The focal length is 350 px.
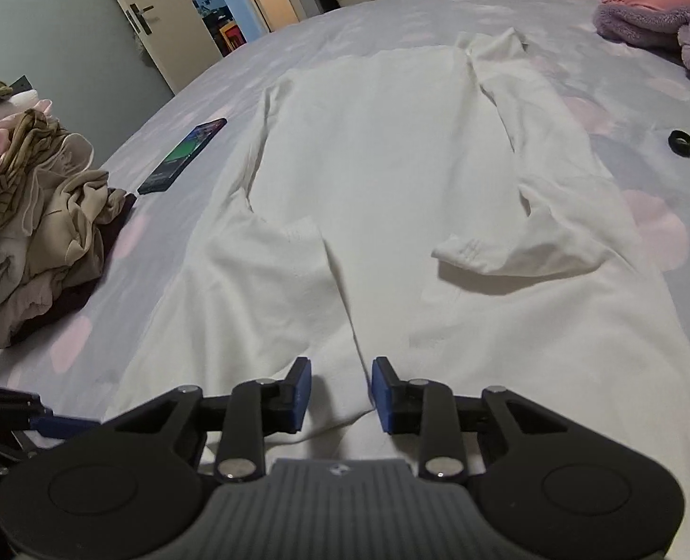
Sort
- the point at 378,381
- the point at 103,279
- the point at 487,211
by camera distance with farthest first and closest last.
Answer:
the point at 103,279
the point at 487,211
the point at 378,381

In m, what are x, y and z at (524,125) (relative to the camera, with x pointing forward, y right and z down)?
(0.229, 0.140, -0.121)

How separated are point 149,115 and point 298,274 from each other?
2203mm

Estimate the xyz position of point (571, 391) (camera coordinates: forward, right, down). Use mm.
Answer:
(109, 86, 43)

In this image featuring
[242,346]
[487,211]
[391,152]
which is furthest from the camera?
[391,152]

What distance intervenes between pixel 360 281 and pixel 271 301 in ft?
0.164

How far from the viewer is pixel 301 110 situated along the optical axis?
406mm

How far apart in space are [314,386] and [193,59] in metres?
2.642

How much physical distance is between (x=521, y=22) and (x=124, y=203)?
28.81 inches

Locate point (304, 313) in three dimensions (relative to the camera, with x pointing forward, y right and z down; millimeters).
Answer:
(184, -21, 17)

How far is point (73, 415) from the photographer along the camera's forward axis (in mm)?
220

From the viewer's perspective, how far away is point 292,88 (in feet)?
1.594

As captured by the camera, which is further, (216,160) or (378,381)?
(216,160)

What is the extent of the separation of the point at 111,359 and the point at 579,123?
1.392ft

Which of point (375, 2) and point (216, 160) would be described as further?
point (375, 2)

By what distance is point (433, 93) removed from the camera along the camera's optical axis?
1.077 feet

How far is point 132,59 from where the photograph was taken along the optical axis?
1552 millimetres

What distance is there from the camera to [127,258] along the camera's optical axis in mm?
339

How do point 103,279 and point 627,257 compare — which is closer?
point 627,257

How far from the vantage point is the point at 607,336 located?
11.4cm

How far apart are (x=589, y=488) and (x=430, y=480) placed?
30 millimetres

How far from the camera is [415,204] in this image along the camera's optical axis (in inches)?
8.89

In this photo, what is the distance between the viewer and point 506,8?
0.564 m
